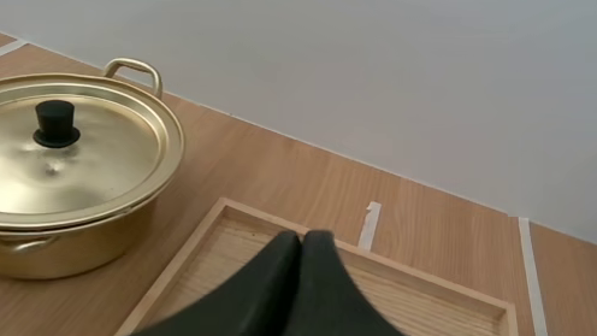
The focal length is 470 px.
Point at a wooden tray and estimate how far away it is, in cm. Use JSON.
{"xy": [456, 322], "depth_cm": 36.9}
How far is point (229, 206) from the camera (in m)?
0.39
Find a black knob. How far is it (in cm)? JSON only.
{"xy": [55, 133], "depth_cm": 31.3}
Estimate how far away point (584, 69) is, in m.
0.43
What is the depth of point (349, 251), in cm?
38.2
